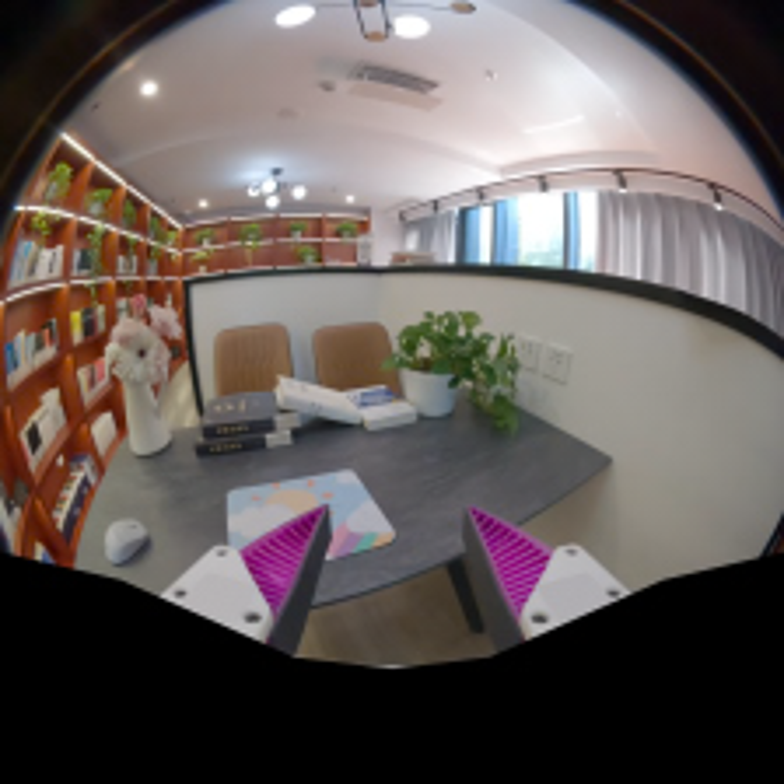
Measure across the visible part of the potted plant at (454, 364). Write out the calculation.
Real size ≈ 32.2 cm
Opposite edges: (392, 353), (516, 376)
Size in pixels = √((516 - 392)² + (376 - 353)²) = 126 px
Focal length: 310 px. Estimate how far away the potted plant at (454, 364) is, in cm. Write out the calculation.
Distance = focal length · real size / size in pixels = 310 · 32.2 / 126 = 79.2 cm
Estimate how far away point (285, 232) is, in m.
4.147
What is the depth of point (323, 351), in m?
1.338
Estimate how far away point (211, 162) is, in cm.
176.7
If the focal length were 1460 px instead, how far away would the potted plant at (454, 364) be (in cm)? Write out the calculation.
Distance = focal length · real size / size in pixels = 1460 · 32.2 / 126 = 373.1 cm
